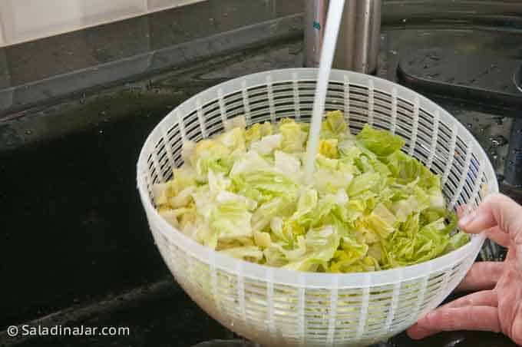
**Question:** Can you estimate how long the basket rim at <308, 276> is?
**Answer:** Around 23.3cm.

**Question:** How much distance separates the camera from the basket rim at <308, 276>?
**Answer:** Around 67.2cm.

